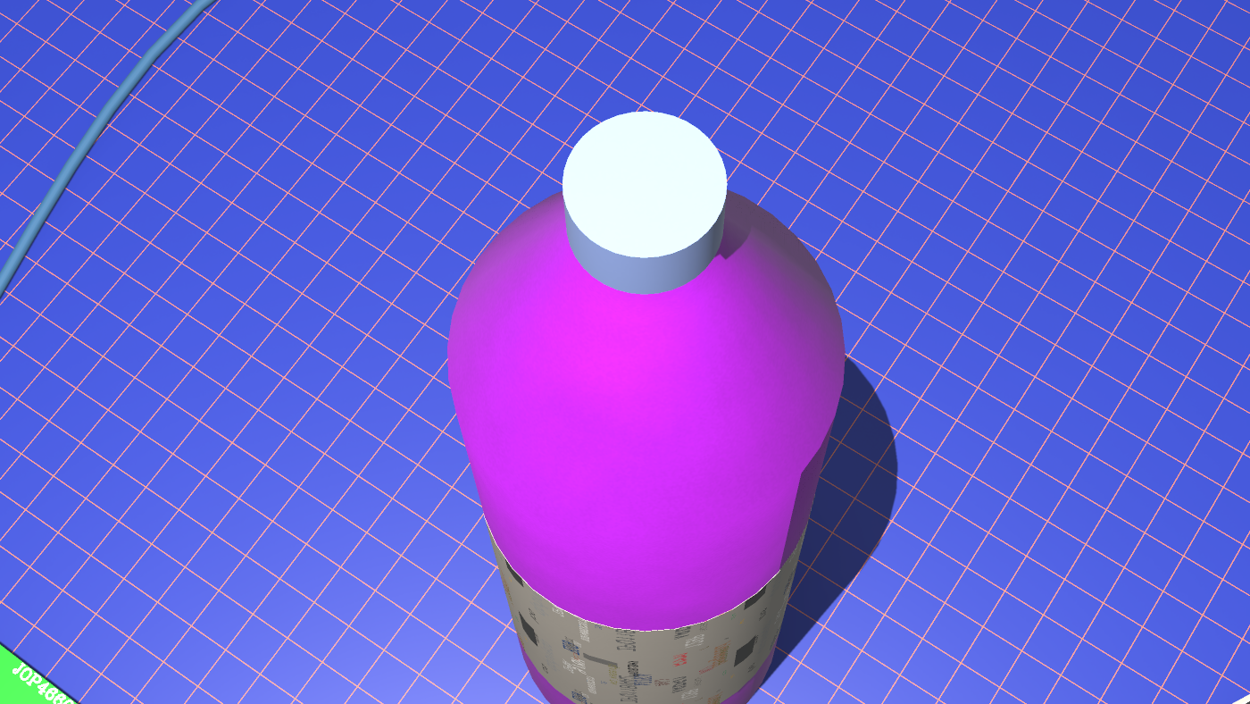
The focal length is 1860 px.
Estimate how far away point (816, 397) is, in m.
0.397
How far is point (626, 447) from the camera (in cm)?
37.8
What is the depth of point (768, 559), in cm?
44.7
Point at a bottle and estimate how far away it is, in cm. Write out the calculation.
Location: (646, 419)
Edge pixels: (455, 407), (837, 407)
Size in the image = 837 − 455 = 382 px
Actual size ≈ 8.2 cm
Distance = focal length × actual size / size in the image = 1860 × 8.2 / 382 = 39.9 cm
